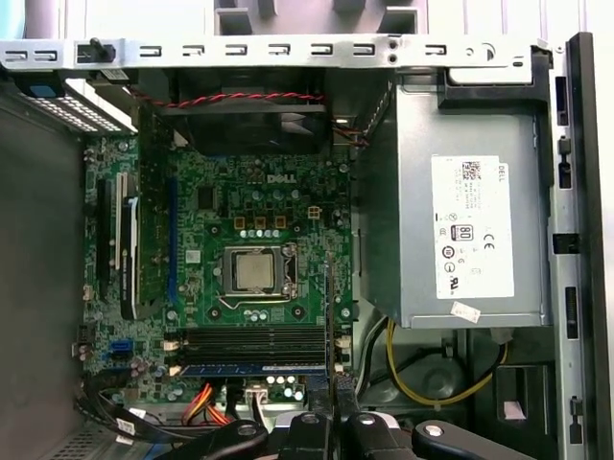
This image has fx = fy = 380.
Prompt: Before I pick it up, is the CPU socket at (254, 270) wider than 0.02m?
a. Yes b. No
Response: a

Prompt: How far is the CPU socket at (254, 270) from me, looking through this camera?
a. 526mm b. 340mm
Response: b

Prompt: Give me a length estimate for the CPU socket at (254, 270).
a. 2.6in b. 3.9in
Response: a

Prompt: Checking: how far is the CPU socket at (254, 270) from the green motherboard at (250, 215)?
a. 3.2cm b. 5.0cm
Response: b

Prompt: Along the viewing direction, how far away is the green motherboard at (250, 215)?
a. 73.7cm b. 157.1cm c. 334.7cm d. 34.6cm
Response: d

